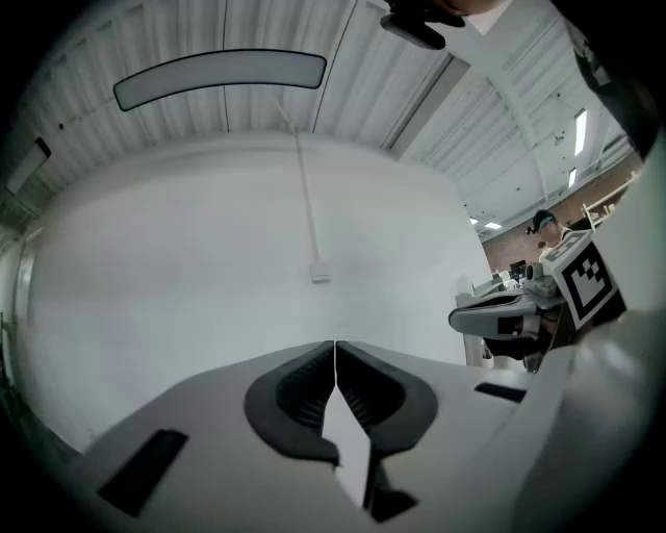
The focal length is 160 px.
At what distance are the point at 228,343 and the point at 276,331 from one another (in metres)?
0.211

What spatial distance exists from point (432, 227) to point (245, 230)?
53.57 inches

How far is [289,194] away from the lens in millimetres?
845

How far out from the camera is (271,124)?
37.74 inches

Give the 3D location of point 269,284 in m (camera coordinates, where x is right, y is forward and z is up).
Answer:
(-0.286, 0.671, -0.085)

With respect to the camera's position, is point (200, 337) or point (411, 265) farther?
point (411, 265)

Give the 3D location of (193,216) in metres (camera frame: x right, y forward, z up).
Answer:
(-0.727, 0.636, 0.259)

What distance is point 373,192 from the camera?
106.2cm

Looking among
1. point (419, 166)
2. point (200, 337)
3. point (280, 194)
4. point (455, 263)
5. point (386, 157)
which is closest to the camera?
point (200, 337)

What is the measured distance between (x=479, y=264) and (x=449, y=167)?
4.522 feet

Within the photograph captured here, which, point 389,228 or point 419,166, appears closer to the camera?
point 389,228

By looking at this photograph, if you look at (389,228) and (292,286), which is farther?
(389,228)

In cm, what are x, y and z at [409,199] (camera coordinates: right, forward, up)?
(64.4, 118.5, 55.9)

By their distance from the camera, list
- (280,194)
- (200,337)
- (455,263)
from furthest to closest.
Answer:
(455,263) > (280,194) > (200,337)

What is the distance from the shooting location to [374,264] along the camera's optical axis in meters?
0.872

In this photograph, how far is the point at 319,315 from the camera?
2.293 feet

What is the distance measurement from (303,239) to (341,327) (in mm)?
472

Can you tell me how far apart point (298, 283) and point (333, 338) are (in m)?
0.304

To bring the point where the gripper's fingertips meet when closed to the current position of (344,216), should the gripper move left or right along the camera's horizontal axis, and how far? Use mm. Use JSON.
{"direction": "right", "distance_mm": 65}

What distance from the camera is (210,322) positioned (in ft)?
1.788

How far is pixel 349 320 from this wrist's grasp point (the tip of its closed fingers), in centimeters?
66.2

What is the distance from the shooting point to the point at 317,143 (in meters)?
1.076

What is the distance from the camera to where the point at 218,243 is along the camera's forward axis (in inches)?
25.49

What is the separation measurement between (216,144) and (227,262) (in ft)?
3.111

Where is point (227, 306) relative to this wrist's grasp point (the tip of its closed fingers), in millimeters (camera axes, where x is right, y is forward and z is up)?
(-459, 477, -122)

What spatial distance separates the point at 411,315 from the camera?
0.849 metres

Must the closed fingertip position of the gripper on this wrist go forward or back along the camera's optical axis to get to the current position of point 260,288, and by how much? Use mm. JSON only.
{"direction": "forward", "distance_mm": 545}
